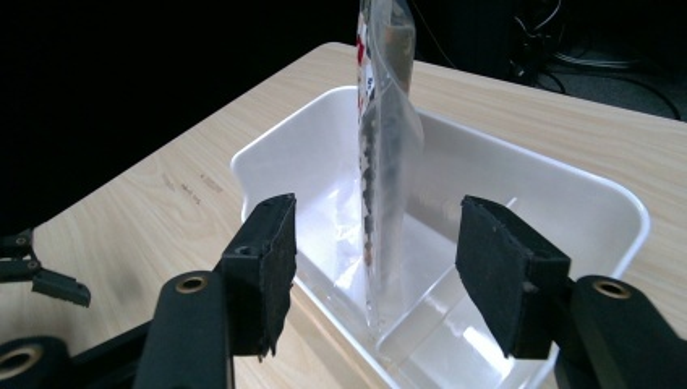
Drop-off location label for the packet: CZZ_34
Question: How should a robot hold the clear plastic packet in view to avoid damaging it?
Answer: Grip it gently but firmly on both sides, so that the thin plastic doesn't tear or slip.

Question: What depth would a depth sensor at the camera report for the tray @ (566, 187), in millimetres? A rough figure will do.
Answer: Approximately 192 mm

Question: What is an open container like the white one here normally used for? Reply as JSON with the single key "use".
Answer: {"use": "holding and organising small items"}

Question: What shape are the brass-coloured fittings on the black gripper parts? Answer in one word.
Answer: Round

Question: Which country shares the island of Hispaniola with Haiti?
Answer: The Dominican Republic shares the island of Hispaniola with Haiti.

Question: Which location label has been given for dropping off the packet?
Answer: The drop-off location label for the packet is CZZ_34.

Question: What's farther from the viewpoint: the spot at pixel (170, 158) or the spot at pixel (323, 218)?
Answer: The spot at pixel (170, 158)

Question: Could you work out the distance between the tray @ (566, 187) and the spot at pixel (216, 190), in millimetres? A rough figure will do.
Answer: Approximately 334 mm

